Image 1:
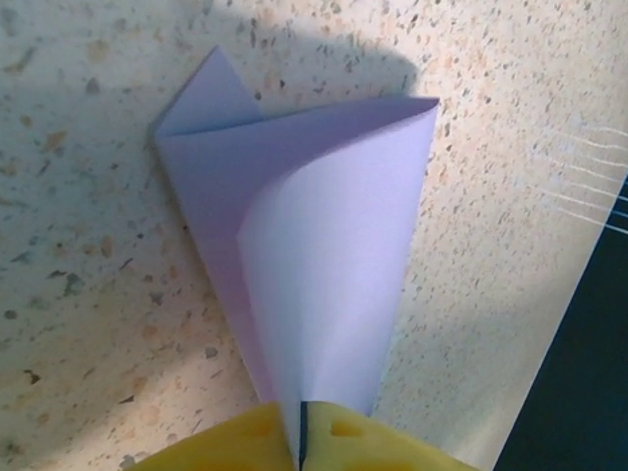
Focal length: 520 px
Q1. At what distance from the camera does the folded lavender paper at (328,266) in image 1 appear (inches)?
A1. It's about 4.6 inches away.

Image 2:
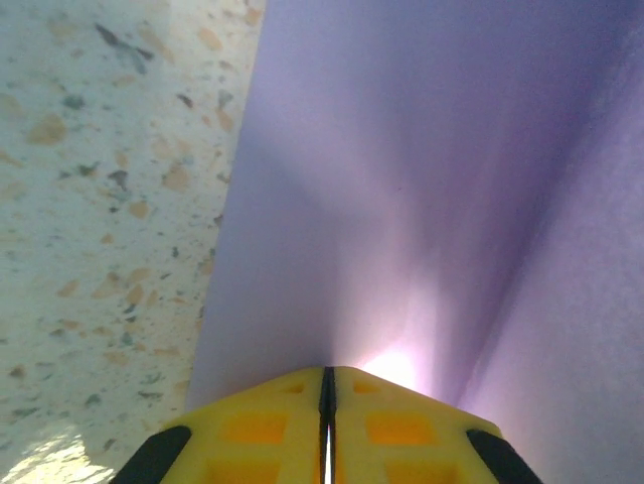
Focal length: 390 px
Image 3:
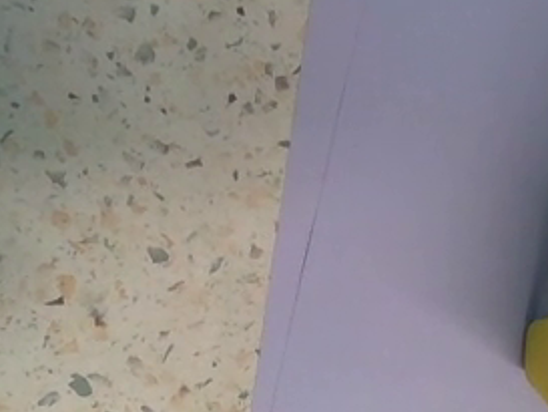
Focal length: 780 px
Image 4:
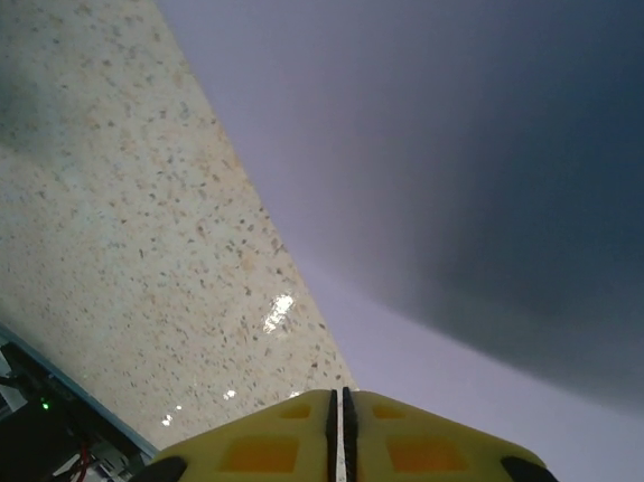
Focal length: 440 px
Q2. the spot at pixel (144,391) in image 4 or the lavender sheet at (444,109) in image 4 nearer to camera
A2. That would be the lavender sheet at (444,109) in image 4.

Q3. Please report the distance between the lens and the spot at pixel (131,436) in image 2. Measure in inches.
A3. I'd say 2.8 inches.

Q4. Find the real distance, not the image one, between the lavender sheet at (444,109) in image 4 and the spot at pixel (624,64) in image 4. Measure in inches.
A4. Straight line: 1.1 inches.

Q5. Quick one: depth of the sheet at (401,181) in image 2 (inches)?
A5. 3.1 inches.

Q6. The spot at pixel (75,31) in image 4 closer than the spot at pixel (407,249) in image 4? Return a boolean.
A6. False

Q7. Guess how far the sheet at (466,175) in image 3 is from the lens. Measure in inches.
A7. Depth: 7.4 inches.

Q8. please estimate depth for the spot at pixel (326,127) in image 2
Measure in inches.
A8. 2.6 inches from the camera.

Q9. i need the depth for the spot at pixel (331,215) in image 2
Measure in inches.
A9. The spot at pixel (331,215) in image 2 sits about 2.9 inches away.

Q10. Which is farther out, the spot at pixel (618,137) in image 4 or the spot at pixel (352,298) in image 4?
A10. I think the spot at pixel (352,298) in image 4.

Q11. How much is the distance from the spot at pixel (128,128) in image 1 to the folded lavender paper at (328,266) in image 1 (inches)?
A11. Approximately 2.2 inches.

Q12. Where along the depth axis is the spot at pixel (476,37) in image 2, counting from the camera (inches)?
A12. It's about 2.9 inches away.

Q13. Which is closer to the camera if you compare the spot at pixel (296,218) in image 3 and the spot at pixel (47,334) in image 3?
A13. The spot at pixel (47,334) in image 3 is closer.

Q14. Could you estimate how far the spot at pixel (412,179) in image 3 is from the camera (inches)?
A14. Roughly 7.0 inches from the viewpoint.

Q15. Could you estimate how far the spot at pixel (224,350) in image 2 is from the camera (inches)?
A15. Maybe 2.9 inches.

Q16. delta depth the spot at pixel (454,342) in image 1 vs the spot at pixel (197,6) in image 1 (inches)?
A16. By about 7.3 inches.

